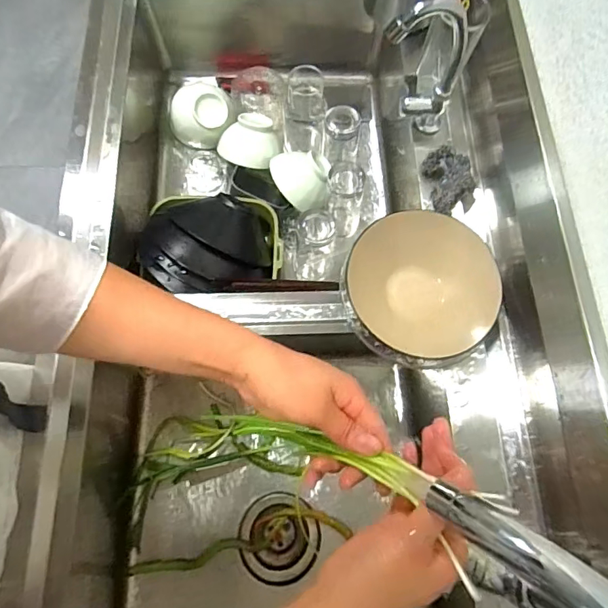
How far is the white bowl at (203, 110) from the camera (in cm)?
81.8
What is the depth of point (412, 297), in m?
0.512
